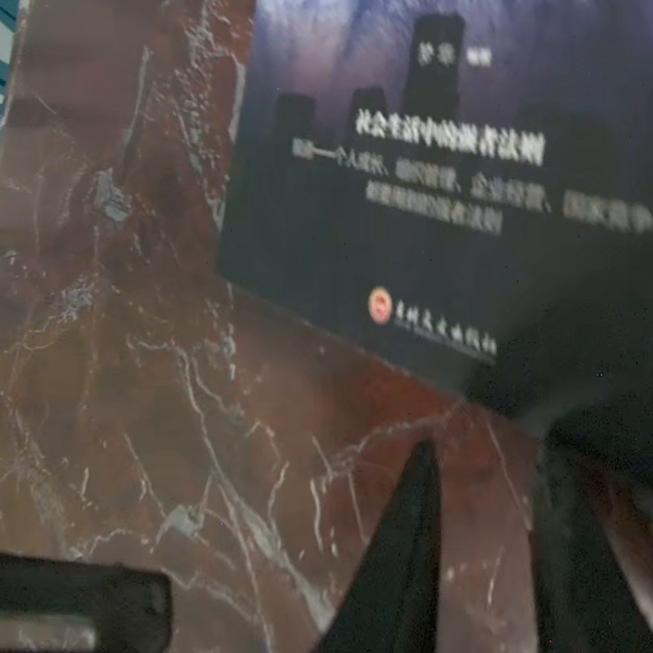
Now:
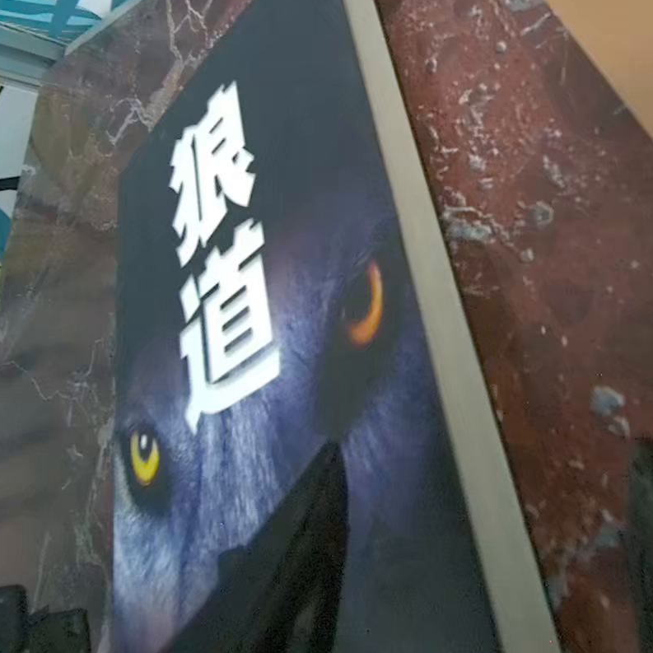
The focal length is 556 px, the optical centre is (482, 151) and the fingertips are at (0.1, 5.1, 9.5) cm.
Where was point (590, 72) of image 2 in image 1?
out of view
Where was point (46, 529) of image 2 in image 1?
[145, 46]
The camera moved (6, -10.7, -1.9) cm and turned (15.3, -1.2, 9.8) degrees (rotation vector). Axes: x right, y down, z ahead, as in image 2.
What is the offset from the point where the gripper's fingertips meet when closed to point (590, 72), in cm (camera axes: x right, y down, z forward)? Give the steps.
In image 1: out of view, so can't triangulate
Depth: about 12.1 cm
Right of the camera = (x - centre x) * depth / focal length = (590 - 482) * 12.1 / 556 = 2.4 cm
Down from the camera = (y - centre y) * depth / focal length = (72 - 151) * 12.1 / 556 = -1.7 cm
From the fingertips = (right, down, depth) - fingertips = (2.4, -1.7, 12.1) - (0.1, 5.1, 9.5) = (2.3, -6.8, 2.6) cm
Would closing now pinch that exact spot? no
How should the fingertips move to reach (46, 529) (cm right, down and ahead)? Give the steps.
In image 1: (145, 46)
Lens distortion: small, but non-square pixels can throw off triangulation
Depth: about 23.4 cm
Right of the camera: about -18.4 cm
Down from the camera: about 14.9 cm
From the fingertips = (right, down, depth) - fingertips = (-18.4, 14.9, 23.4) - (0.1, 5.1, 9.5) = (-18.5, 9.8, 13.9) cm
Would closing now pinch that exact spot? no
